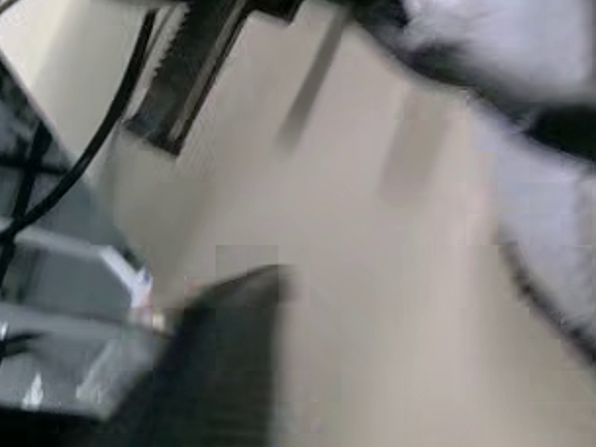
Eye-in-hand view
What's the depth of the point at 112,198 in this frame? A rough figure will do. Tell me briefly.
The range from the camera to the point at 112,198 is 32 cm.
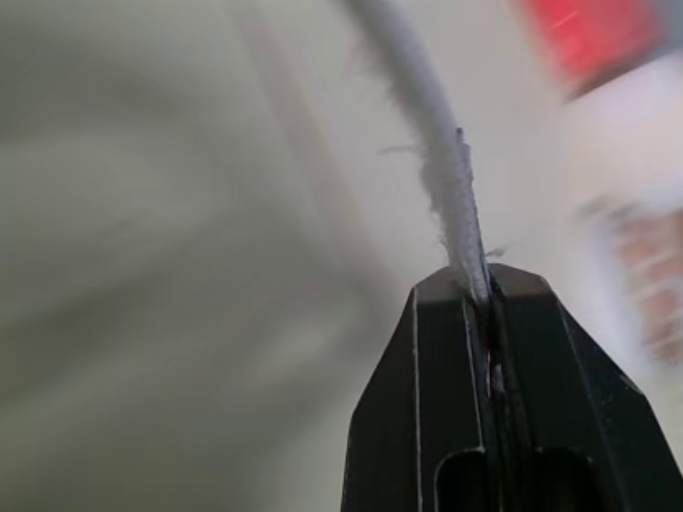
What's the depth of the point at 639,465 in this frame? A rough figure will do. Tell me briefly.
The range from the camera to the point at 639,465 is 6 cm.
